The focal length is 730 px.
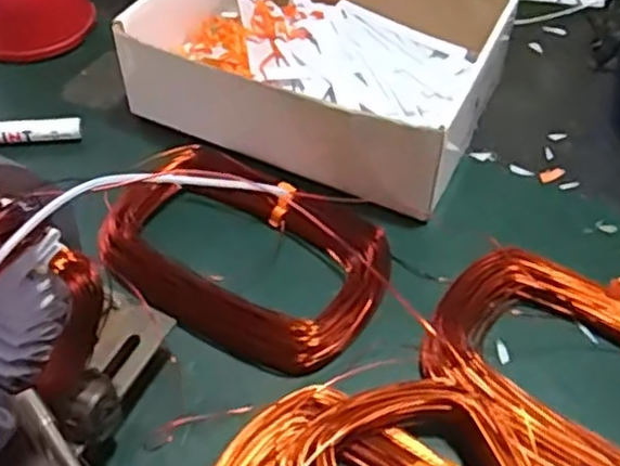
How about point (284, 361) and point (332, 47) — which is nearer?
point (284, 361)

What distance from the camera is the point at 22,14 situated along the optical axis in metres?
0.608

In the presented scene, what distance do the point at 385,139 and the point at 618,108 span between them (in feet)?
0.772

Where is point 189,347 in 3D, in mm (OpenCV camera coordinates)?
(-70, 65, 428)

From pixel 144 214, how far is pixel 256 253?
7.8cm

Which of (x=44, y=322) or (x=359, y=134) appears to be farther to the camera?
(x=359, y=134)

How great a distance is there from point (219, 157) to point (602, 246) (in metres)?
0.259

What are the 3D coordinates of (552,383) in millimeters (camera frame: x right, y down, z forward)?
(136, 83, 426)

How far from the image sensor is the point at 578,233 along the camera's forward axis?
1.595ft

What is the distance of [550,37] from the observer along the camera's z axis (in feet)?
2.037

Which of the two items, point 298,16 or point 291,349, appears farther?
point 298,16

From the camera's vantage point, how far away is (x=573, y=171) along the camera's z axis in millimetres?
525

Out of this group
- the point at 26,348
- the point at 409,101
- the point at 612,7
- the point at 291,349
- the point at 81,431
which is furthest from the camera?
the point at 612,7

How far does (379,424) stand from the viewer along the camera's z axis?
38.0 cm

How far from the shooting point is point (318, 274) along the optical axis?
46.4 cm

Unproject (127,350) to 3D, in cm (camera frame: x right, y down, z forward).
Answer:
(-9.8, 6.2, 39.7)

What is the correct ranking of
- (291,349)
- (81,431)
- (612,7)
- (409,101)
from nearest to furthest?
1. (81,431)
2. (291,349)
3. (409,101)
4. (612,7)

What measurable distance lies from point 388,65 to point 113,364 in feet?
0.990

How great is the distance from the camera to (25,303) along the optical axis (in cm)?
30.9

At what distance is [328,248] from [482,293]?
9.8 centimetres

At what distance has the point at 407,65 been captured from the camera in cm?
55.7

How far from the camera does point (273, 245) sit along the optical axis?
0.476 metres

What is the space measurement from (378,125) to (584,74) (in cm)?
25.2
